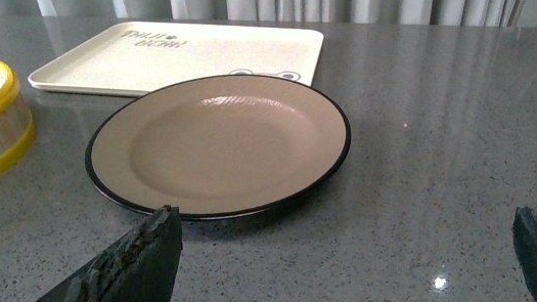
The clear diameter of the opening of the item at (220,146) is 20.5 cm.
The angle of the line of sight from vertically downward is 56 degrees.
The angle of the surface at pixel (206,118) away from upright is 74 degrees.
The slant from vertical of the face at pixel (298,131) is 55 degrees.
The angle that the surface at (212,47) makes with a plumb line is 89 degrees.
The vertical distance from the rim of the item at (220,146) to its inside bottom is 3.7 cm.
